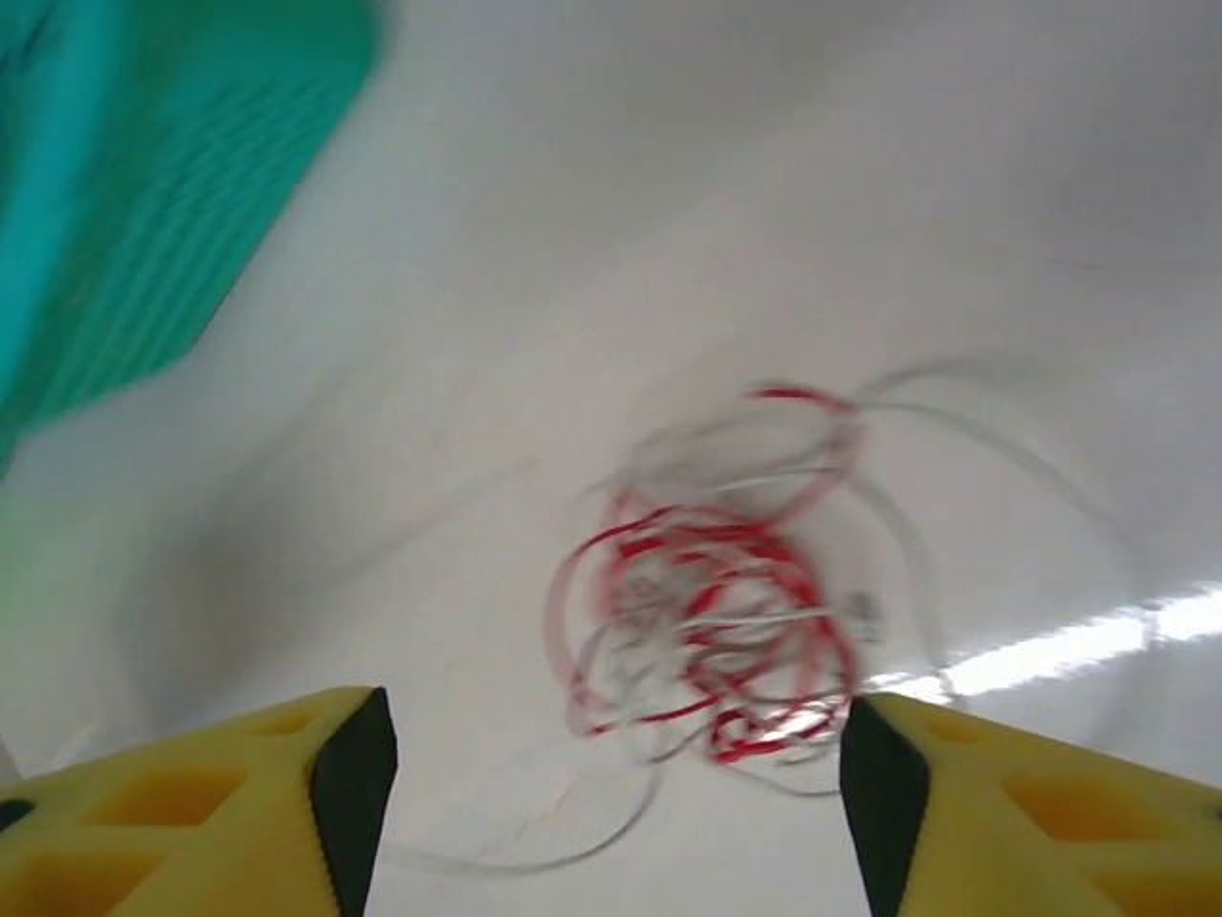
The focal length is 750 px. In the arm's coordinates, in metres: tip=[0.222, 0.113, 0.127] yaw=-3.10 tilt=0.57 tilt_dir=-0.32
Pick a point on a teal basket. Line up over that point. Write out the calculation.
Teal basket: pixel (163, 123)
Going straight down, the gripper lands at: (849, 488)
Gap right in the image ~ -0.150 m
Gap up in the image ~ 0.086 m
Image right, in the arm's axes = (cos(yaw), sin(yaw)) = (cos(-3.10), sin(-3.10)) = (-0.999, -0.042)
Image up, in the arm's axes = (-sin(yaw), cos(yaw)) = (0.042, -0.999)
Move = gap right * image right + gap up * image up = -0.150 * (-0.999, -0.042) + 0.086 * (0.042, -0.999) = (0.153, -0.080) m
New position = tip + move = (0.222, 0.113) + (0.153, -0.080) = (0.375, 0.033) m
Distance to move = sqrt(0.153**2 + (-0.080)**2) = 0.173 m
Lined up before the move (within 0.02 m)? 0.173 >= 0.02, so no
